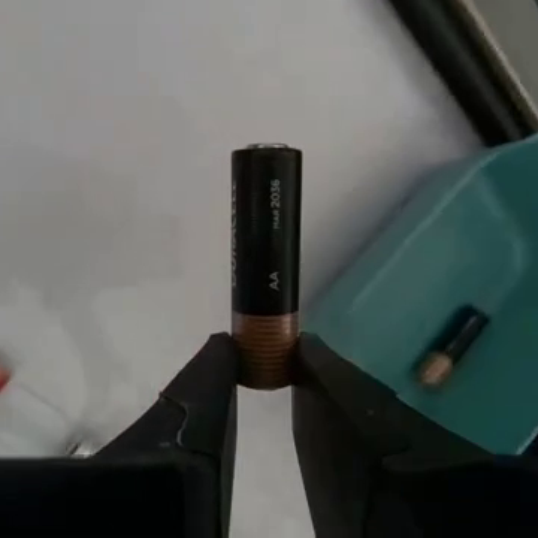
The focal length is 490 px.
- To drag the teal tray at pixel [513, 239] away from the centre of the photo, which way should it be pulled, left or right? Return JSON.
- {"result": "right"}
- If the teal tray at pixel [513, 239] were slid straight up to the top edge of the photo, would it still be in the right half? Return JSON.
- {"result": "yes"}
